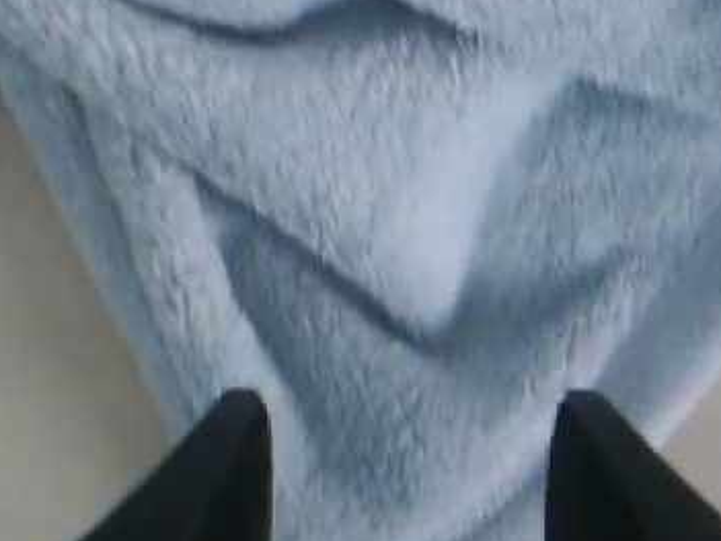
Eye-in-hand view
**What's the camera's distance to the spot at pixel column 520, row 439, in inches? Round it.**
around 9in

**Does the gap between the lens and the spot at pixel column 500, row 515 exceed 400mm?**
no

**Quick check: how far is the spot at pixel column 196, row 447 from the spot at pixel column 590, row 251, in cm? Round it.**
around 14cm

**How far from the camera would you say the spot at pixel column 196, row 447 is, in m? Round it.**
around 0.10m

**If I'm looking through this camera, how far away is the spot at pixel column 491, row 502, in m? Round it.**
around 0.23m

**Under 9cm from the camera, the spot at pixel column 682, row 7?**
no

